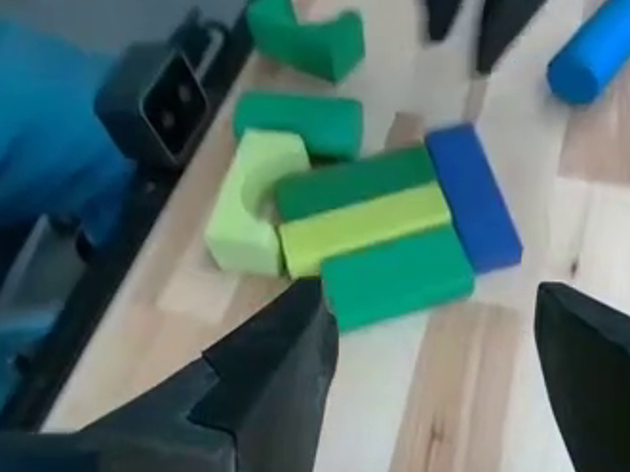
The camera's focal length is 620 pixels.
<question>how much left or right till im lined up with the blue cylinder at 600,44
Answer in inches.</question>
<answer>Right 3.9 inches</answer>
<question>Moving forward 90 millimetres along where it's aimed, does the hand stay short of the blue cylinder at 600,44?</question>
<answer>Yes</answer>
